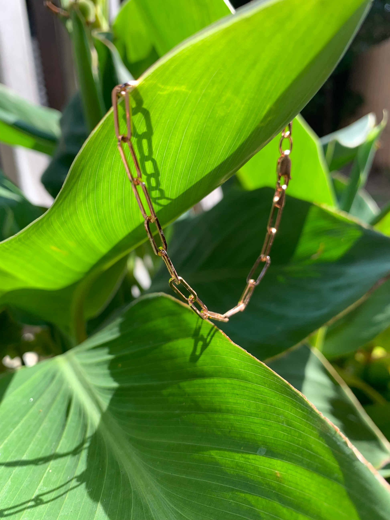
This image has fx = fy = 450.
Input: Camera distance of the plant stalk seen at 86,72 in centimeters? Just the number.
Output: 17.7
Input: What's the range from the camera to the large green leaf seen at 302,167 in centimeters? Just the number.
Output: 18.4
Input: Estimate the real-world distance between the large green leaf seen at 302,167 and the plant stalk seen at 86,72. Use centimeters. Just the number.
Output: 9.3
